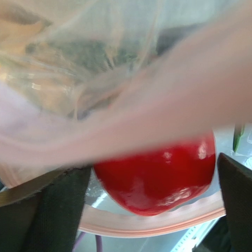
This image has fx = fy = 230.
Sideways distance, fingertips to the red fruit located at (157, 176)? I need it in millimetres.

2 millimetres right

